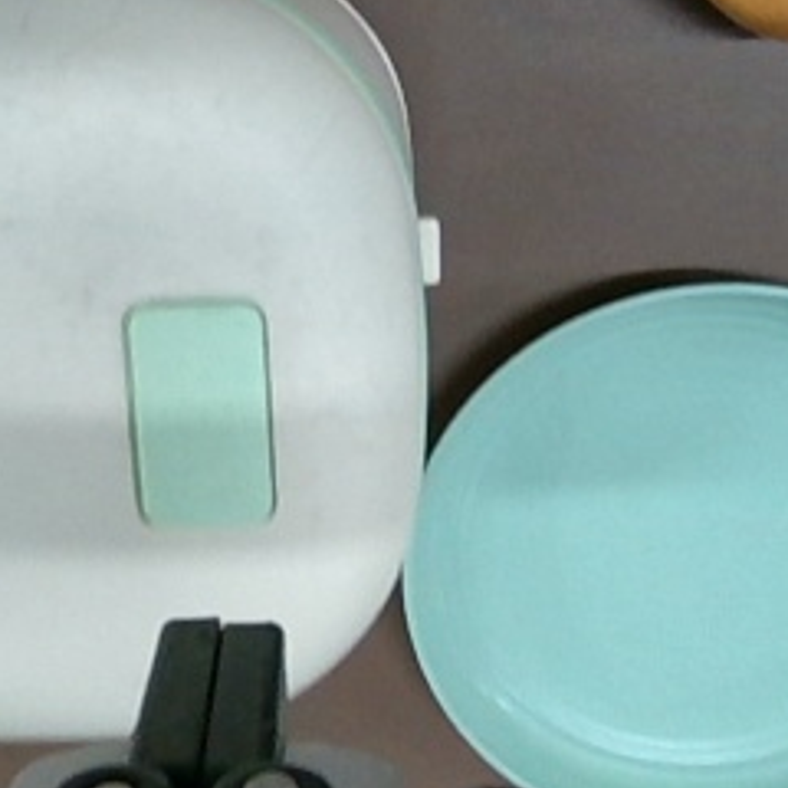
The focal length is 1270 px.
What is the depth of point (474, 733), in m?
0.424
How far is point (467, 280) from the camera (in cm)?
40.8
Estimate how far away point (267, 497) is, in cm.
23.3
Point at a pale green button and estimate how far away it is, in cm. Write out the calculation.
Location: (201, 408)
Endpoints: (131, 418), (272, 409)
Apparent size = √((272 - 131)² + (418 - 409)²) = 141 px
Real size ≈ 2.6 cm
Distance from the camera = focal length · real size / apparent size = 1270 · 2.6 / 141 = 23.4 cm
